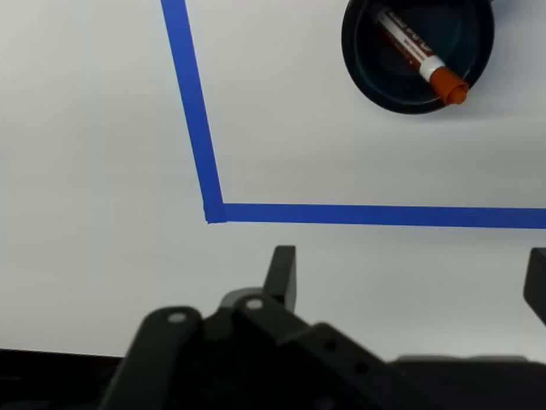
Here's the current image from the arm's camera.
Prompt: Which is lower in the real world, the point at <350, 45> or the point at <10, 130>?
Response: The point at <10, 130>

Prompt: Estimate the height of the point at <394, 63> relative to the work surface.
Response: 42 millimetres

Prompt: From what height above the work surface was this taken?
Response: 411 millimetres

